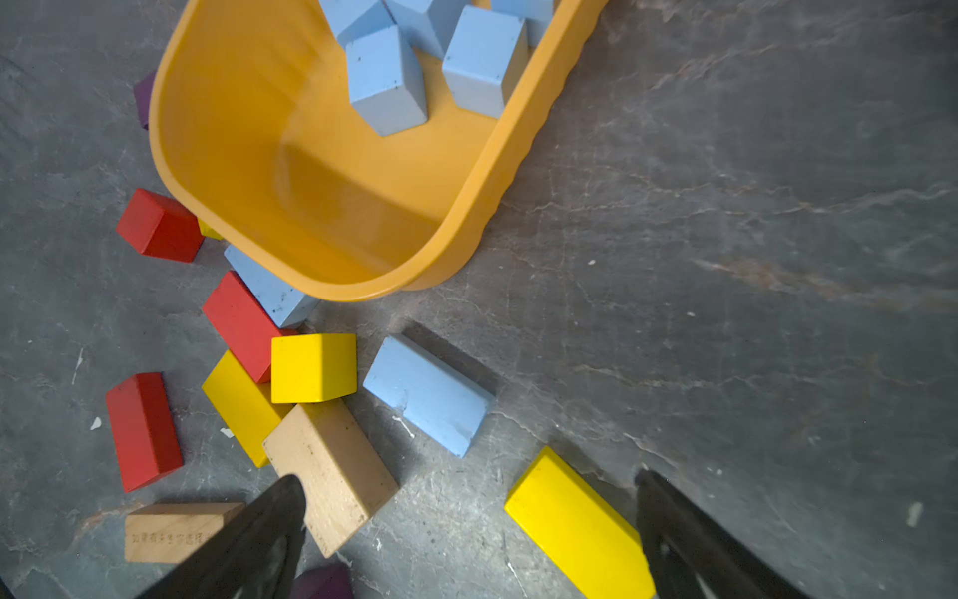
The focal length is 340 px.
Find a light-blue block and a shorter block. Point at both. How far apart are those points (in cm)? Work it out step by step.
Light-blue block: pixel (410, 379), depth ~ 16.2 cm
Shorter block: pixel (317, 446), depth ~ 15.4 cm
Offset in the image plane ~ 5.0 cm
Depth offset = 16.2 - 15.4 = 0.8 cm
Straight-line distance = sqrt(offset in the image plane**2 + depth offset**2) = sqrt(5.0**2 + 0.8**2) = 5.1 cm
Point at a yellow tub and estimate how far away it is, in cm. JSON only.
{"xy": [360, 213], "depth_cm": 19.1}
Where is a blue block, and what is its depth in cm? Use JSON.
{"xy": [287, 304], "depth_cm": 18.4}
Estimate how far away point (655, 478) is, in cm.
8.8
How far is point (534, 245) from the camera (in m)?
0.168
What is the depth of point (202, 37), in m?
0.161
